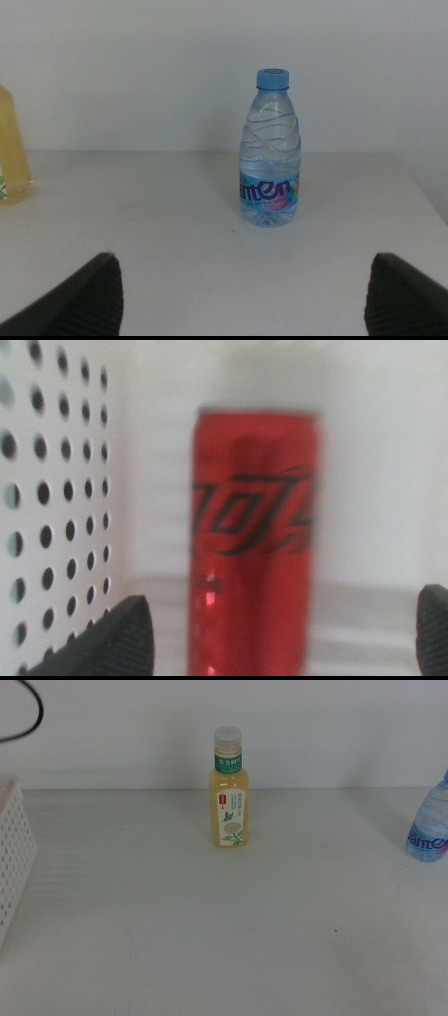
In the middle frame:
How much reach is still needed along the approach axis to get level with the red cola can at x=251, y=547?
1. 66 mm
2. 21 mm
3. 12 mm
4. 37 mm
1

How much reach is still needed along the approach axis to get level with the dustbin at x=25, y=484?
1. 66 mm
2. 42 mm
2

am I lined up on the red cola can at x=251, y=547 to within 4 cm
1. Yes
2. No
1

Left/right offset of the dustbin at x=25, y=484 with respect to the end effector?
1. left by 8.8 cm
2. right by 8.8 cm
1

